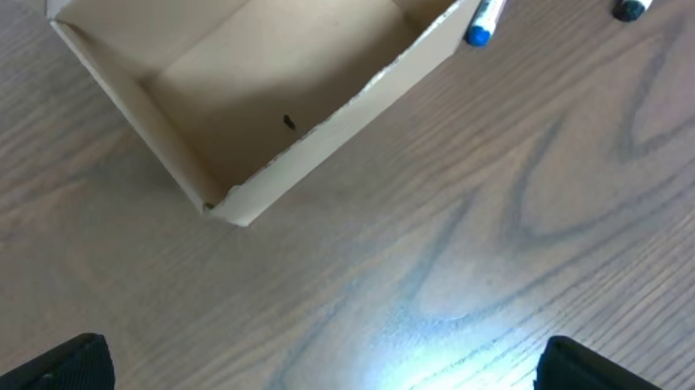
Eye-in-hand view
**Question:** Assuming x increases rightward, does the black-capped white marker @ 631,10 have a smaller x-coordinate than the image's centre pixel?
[A] yes
[B] no
**Answer:** B

**Question:** Were the photo reflected across its vertical midline, where would the blue-capped white marker @ 492,6 end up, right or left?
[A] left
[B] right
**Answer:** A

**Question:** If this photo were turned upside down, would the blue-capped white marker @ 492,6 show up to the left or right of the black-capped white marker @ 631,10?
[A] left
[B] right
**Answer:** B

